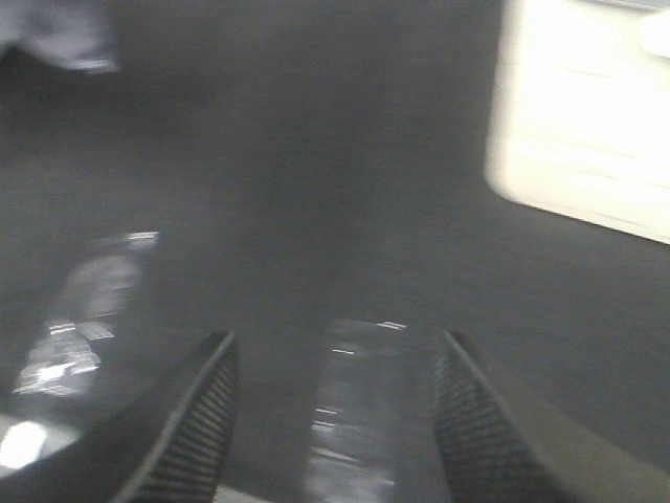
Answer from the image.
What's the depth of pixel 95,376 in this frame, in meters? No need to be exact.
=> About 0.38 meters.
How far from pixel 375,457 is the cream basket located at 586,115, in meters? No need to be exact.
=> About 0.26 meters.
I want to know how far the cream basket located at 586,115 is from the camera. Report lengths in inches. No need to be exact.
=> About 14 inches.
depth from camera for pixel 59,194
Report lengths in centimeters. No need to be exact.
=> About 48 centimeters.
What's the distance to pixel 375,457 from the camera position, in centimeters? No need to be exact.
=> About 33 centimeters.
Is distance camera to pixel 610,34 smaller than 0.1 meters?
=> No.
